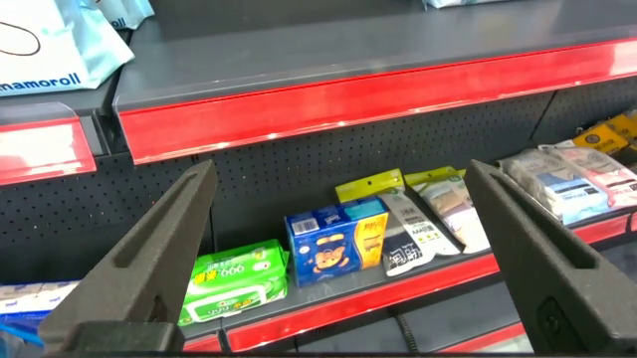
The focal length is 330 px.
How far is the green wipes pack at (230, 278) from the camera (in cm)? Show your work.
True span ≈ 10.1 cm
Edge pixels: (224, 251), (239, 312)
Span in pixels = √((239 - 224)² + (312 - 251)²) = 63 px
Distance from the camera = focal length × true span / span in pixels = 330 × 10.1 / 63 = 52.9 cm
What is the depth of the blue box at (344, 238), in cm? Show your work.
True span ≈ 15.5 cm
Edge pixels: (292, 251), (384, 229)
Span in pixels = √((384 - 292)² + (251 - 229)²) = 95 px
Distance from the camera = focal length × true span / span in pixels = 330 × 15.5 / 95 = 53.8 cm
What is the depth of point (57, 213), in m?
0.575
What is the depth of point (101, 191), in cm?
57.6
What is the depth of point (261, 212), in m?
0.710
